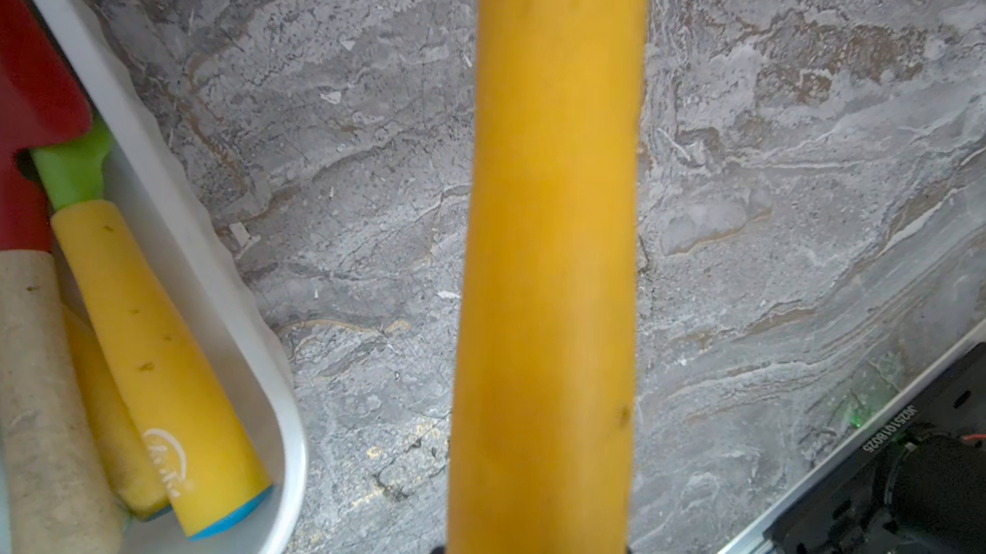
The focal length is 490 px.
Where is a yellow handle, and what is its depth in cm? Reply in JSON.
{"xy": [212, 472], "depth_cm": 14.4}
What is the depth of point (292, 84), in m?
0.180
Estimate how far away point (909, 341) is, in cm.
30.5
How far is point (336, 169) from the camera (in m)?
0.188
